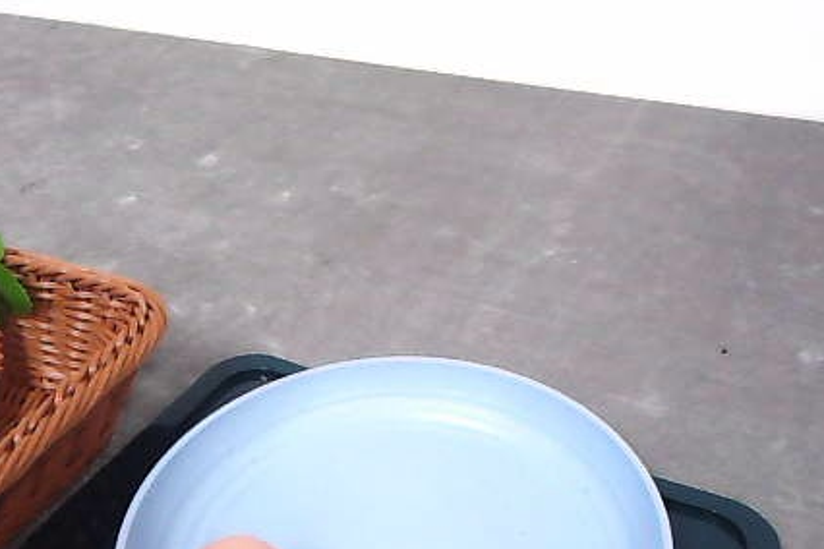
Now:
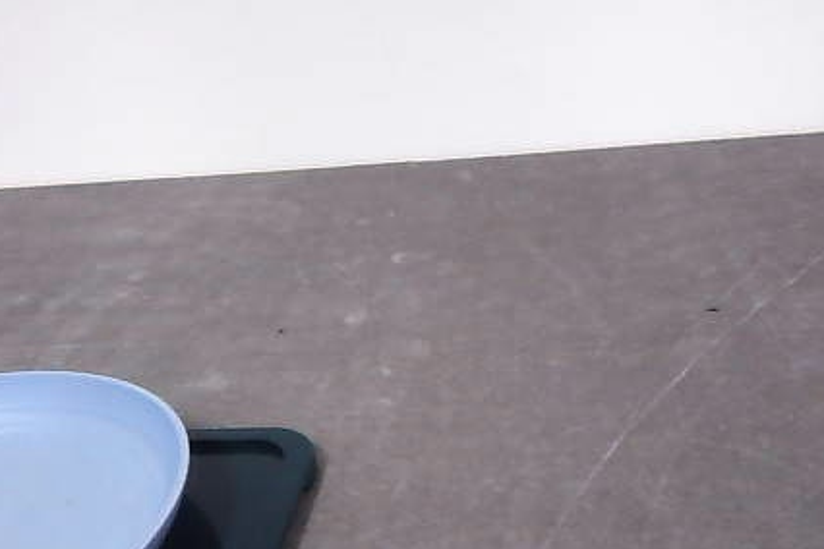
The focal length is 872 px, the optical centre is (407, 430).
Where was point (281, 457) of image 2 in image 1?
[742, 544]
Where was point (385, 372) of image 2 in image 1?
out of view
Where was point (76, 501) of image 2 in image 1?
[530, 534]
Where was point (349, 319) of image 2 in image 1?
[804, 356]
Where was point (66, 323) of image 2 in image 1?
[493, 277]
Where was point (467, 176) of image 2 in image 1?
out of view
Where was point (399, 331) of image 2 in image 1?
out of view
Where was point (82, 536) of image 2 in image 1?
out of view
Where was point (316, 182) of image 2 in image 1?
[758, 136]
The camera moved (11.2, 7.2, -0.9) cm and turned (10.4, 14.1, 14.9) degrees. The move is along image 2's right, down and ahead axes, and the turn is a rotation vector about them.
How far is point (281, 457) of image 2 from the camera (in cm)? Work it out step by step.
In image 1: (742, 544)
Lens distortion: small
Corrected for the turn = (742, 544) rotated by (-10.4, -14.1, -14.9) degrees = (558, 635)
Parallax in x = 558 - 281 = 277 px
Pixels from centre = 558 - 407 = 151 px
Depth = (focal length × move right - pixels from centre × move ahead) / parallax = (872 × 11.2 - 151 × (-0.9)) / 277 = (9766.4 - (-135.9)) / 277 = 9902.3 / 277 = 35.7 cm
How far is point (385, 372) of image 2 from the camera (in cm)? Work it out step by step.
In image 1: out of view, so can't triangulate
Depth ≈ 42.8 cm
